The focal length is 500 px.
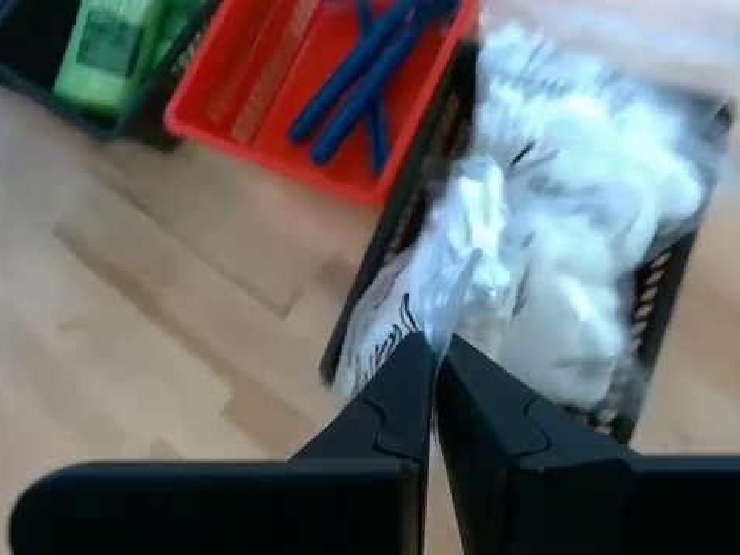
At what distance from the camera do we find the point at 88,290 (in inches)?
11.55

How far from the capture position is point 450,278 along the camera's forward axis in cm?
12.1

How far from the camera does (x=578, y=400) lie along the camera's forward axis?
169 mm

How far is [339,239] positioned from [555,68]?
5.18 inches

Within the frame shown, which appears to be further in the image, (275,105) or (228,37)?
(275,105)

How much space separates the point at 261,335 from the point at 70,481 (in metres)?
0.231

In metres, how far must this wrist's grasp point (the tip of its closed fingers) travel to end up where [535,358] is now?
0.072

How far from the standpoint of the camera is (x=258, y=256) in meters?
0.272

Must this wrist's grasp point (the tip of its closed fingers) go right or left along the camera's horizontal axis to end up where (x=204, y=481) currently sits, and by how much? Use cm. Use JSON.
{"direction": "left", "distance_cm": 2.7}

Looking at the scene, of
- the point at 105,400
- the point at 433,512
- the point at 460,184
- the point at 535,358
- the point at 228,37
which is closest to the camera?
the point at 460,184

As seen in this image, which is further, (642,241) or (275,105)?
(275,105)

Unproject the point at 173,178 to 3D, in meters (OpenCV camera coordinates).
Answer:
(-0.113, -0.057, 0.295)

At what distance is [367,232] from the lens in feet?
0.853

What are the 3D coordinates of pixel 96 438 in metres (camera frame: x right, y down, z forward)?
(-0.145, 0.086, 0.274)

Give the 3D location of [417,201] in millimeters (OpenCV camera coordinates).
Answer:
(19, -31, 204)

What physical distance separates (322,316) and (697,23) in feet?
0.777

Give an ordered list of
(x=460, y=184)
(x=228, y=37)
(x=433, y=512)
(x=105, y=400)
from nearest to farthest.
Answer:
(x=460, y=184) < (x=433, y=512) < (x=228, y=37) < (x=105, y=400)

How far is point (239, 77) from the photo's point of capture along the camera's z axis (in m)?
0.267

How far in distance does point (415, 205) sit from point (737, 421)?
16.3 centimetres

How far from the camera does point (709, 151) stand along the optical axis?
0.562 ft

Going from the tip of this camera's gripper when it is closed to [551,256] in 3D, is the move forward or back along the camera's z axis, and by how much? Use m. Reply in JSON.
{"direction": "forward", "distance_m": 0.058}

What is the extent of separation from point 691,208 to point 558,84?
6.3cm

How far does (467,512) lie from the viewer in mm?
81

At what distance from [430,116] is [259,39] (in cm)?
11.8

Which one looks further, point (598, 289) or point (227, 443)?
point (227, 443)

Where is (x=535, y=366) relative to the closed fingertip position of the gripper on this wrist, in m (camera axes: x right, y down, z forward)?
(0.040, 0.011, 0.059)

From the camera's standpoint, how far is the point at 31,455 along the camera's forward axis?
0.920ft
